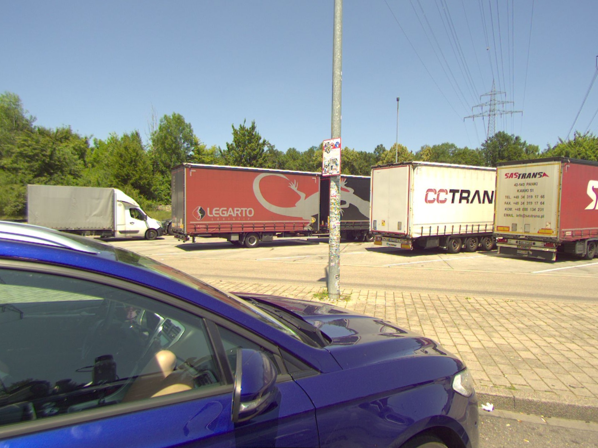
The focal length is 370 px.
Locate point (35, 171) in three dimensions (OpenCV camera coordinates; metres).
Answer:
(-26.12, -4.98, 35.59)

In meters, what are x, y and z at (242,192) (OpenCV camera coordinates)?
(-2.92, -1.57, 18.67)

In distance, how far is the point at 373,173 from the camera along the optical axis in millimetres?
17713

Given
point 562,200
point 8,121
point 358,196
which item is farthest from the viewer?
point 8,121

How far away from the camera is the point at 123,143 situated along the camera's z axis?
1439 inches

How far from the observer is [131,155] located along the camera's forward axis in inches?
1423

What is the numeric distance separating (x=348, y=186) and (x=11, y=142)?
41.2m

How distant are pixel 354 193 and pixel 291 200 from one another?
449 cm

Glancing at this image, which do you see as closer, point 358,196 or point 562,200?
point 562,200

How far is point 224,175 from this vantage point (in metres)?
18.1

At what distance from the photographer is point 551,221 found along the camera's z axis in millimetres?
14447

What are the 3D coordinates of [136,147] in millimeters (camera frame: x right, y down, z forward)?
(-18970, -8572, 42392)

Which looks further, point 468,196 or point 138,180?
point 138,180

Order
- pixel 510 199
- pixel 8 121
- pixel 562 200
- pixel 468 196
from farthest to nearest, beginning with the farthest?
pixel 8 121 → pixel 468 196 → pixel 510 199 → pixel 562 200

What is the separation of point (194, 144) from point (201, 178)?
25956 mm

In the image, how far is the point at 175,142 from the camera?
131 feet

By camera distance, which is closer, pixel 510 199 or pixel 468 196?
pixel 510 199

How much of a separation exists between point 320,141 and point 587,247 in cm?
1577

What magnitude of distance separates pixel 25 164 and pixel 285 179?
30029mm

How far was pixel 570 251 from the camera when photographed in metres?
16.2

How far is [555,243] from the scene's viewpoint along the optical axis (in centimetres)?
1736

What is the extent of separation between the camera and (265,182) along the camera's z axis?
19374 millimetres

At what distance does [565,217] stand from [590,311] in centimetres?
1119
